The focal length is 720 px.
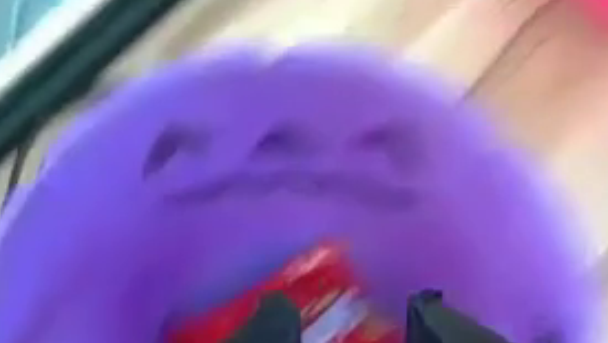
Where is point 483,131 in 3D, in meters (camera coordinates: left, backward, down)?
(-0.050, -0.204, -0.011)

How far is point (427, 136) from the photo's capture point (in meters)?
0.224

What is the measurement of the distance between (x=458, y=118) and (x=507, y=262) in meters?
0.055

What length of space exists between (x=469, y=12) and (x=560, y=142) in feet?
0.254

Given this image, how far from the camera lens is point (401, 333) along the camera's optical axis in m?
0.300

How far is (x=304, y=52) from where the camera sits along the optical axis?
208mm

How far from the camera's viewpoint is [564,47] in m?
0.351

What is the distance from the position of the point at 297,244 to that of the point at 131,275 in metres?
0.076

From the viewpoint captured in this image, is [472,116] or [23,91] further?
[23,91]

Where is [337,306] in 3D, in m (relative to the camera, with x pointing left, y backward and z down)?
(-0.014, -0.303, 0.057)

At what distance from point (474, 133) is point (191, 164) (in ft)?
0.339

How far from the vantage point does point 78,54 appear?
345 mm

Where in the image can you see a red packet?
[317, 326]

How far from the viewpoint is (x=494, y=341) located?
0.287 ft

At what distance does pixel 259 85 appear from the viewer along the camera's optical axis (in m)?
0.219

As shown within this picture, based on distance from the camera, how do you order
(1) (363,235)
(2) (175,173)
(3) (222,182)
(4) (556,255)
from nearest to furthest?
1. (4) (556,255)
2. (2) (175,173)
3. (3) (222,182)
4. (1) (363,235)

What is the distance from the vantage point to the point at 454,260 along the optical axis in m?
0.273

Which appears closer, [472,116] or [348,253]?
[472,116]
